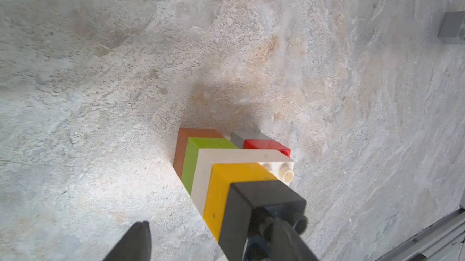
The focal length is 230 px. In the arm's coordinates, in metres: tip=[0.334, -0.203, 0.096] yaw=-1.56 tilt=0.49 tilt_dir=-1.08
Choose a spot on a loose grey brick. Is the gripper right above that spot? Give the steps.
Loose grey brick: pixel (455, 28)
Where the gripper would land: (161, 147)
Offset right in the picture ≈ 0.363 m
Offset up in the picture ≈ 0.079 m
Picture right, in the arm's axes = (cos(yaw), sin(yaw)) = (cos(-1.56), sin(-1.56)) = (0.011, -1.000)
Picture up, in the arm's axes = (-sin(yaw), cos(yaw)) = (1.000, 0.011)
Move = offset right × picture right + offset up × picture up = 0.363 × (0.011, -1.000) + 0.079 × (1.000, 0.011) = (0.083, -0.362) m
New position = tip + move = (0.334, -0.203) + (0.083, -0.362) = (0.417, -0.565) m
Length of the move = √(0.083² + (-0.362)²) = 0.371 m
Lined up (within 0.02 m)? 0.371 ≥ 0.02, so no
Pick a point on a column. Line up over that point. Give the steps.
Column: pixel (234, 179)
Where the gripper would land: (161, 147)
Offset right in the picture ≈ 0.019 m
Offset up in the picture ≈ 0.009 m, ignoring height (the point only appears below the landing spot because of the viewpoint)
Picture right, in the arm's axes = (cos(yaw), sin(yaw)) = (cos(-1.56), sin(-1.56)) = (0.011, -1.000)
Picture up, in the arm's axes = (-sin(yaw), cos(yaw)) = (1.000, 0.011)
Move = offset right × picture right + offset up × picture up = 0.019 × (0.011, -1.000) + 0.009 × (1.000, 0.011) = (0.009, -0.019) m
New position = tip + move = (0.334, -0.203) + (0.009, -0.019) = (0.343, -0.222) m
Length of the move = √(0.009² + (-0.019)²) = 0.021 m
Lined up to begin with (within 0.02 m)? 0.021 ≥ 0.02, so no
